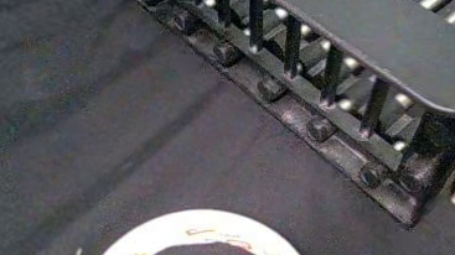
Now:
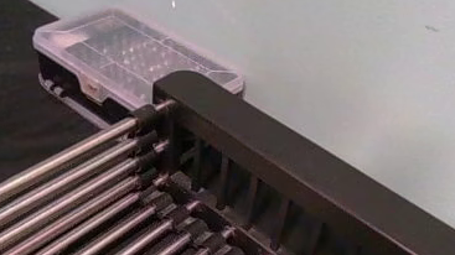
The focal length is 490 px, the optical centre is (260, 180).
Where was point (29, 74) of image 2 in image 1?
out of view
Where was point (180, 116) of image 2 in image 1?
out of view
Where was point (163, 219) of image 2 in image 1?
out of view
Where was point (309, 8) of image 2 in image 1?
out of view
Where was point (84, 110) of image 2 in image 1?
out of view
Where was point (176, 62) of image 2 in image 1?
out of view
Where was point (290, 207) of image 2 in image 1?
out of view
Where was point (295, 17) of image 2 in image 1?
out of view
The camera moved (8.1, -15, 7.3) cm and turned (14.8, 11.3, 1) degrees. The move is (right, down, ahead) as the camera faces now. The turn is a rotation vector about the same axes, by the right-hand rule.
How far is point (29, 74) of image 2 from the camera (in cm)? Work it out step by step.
Same point in image 1: out of view, so can't triangulate
Depth ≈ 43.5 cm
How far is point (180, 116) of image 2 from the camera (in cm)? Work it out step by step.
Same point in image 1: out of view, so can't triangulate
Depth ≈ 29.7 cm
